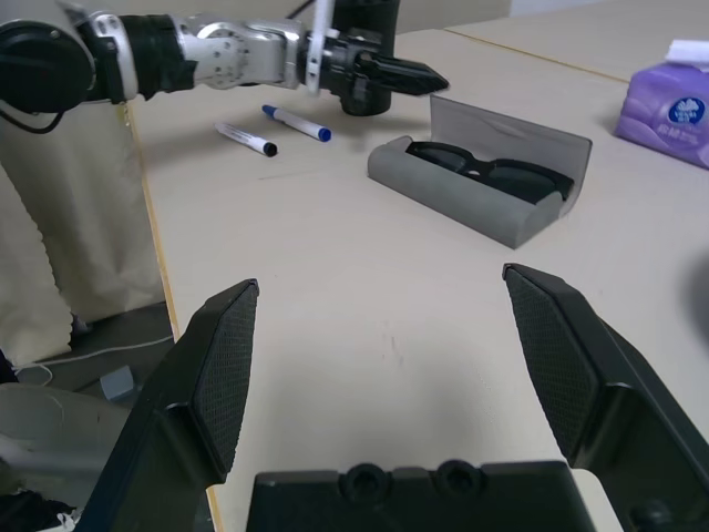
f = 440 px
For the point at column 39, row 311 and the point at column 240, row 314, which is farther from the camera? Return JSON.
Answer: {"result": "point at column 39, row 311"}
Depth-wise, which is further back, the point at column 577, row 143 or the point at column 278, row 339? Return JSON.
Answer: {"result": "point at column 577, row 143"}
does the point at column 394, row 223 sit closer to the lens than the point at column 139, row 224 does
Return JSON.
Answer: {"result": true}
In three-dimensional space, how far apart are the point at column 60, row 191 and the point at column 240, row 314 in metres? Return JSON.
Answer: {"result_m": 1.184}
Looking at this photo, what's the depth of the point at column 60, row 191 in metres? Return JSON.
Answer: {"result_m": 1.060}
